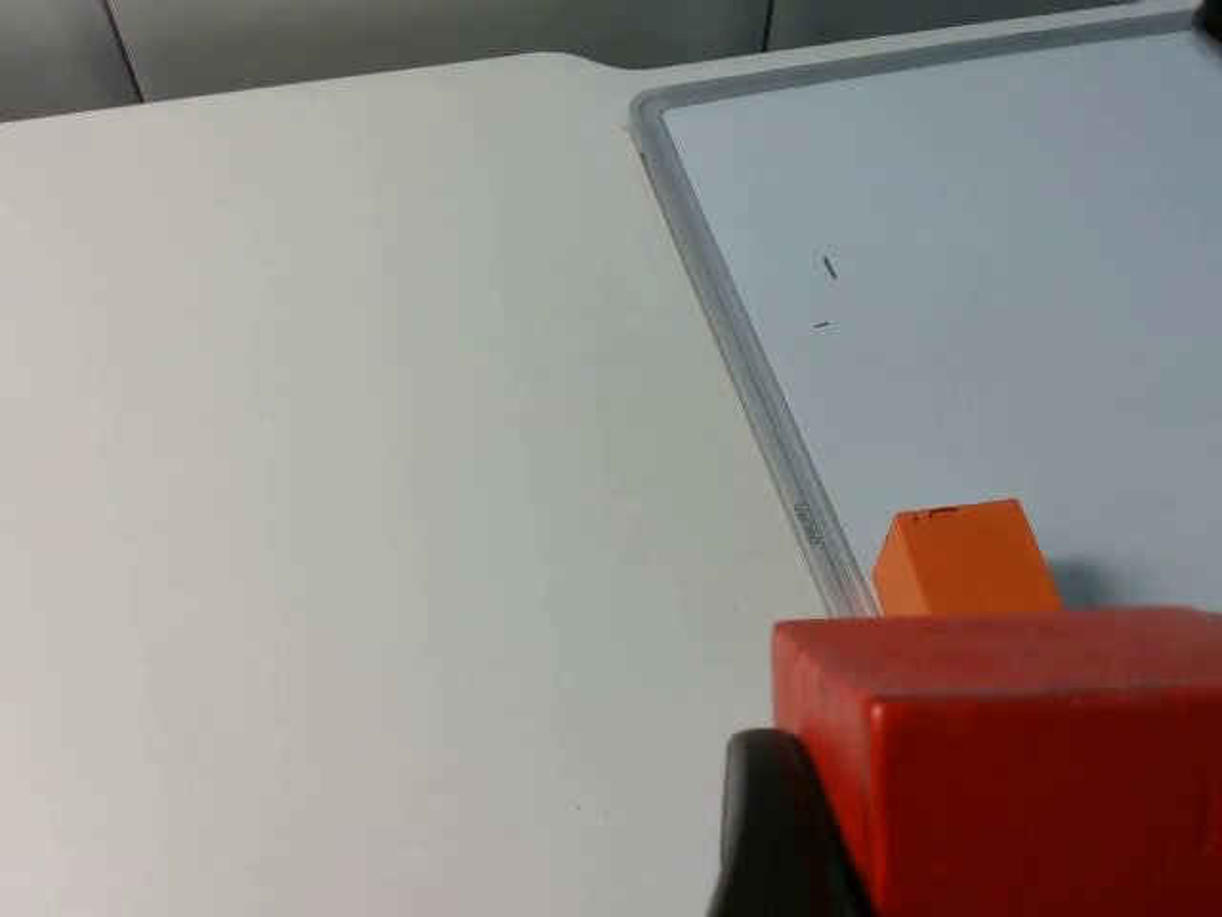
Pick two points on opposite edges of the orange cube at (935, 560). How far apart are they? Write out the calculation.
Physical span ≈ 6.5 cm
Opposite edges: (875, 564), (1043, 554)
Apparent span = √((1043 - 875)² + (564 - 554)²) = 168 px
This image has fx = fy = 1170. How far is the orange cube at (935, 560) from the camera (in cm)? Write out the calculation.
Distance from the camera = focal length × physical span / apparent span = 1170 × 6.5 / 168 = 45.3 cm
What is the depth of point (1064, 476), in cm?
51.8
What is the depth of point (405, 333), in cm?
56.2
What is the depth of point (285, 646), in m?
0.47
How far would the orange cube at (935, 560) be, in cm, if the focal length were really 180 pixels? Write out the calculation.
Distance from the camera = focal length × physical span / apparent span = 180 × 6.5 / 168 = 7.0 cm
